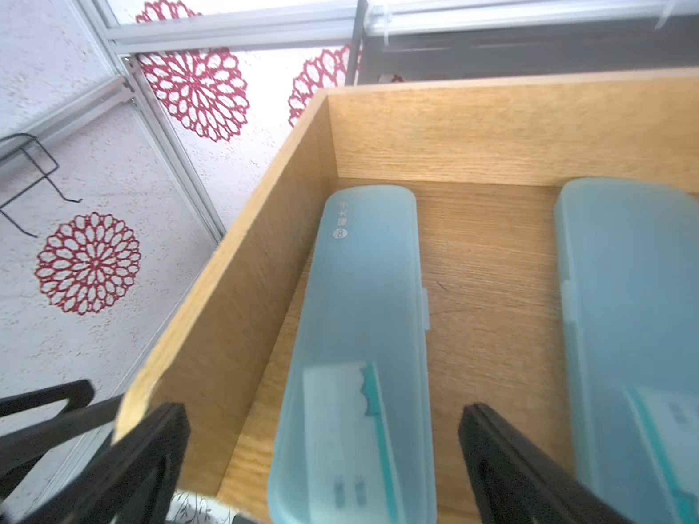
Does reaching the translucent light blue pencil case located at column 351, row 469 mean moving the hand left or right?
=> From what I can see, right.
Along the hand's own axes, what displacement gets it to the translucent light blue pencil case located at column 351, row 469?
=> You'd move 1.2 cm to the right, 4.9 cm down and 1.5 cm forward.
